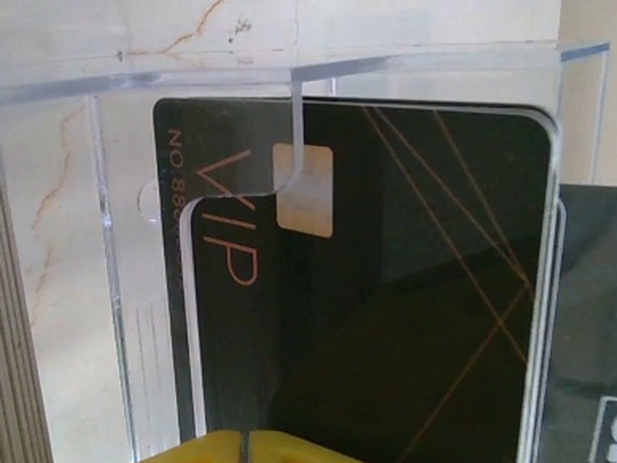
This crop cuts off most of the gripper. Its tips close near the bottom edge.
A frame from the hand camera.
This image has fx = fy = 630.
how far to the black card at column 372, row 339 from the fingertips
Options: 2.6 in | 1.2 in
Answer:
1.2 in
